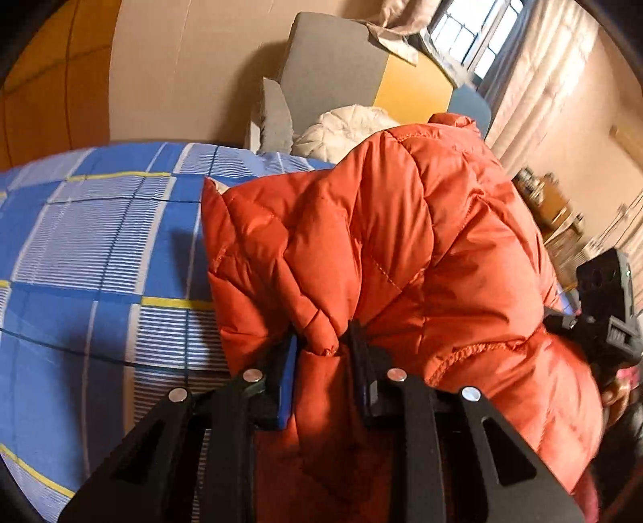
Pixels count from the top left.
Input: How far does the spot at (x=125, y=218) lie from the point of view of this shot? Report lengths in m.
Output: about 0.155 metres
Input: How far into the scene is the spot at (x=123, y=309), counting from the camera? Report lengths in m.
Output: about 0.119 metres
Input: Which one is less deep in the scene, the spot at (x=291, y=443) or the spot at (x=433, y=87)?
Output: the spot at (x=291, y=443)
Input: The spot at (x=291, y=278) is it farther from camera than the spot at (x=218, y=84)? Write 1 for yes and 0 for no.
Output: 0
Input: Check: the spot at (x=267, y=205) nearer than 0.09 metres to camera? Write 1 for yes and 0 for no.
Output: 0
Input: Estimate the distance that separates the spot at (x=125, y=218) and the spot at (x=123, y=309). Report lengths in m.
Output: about 0.085 metres
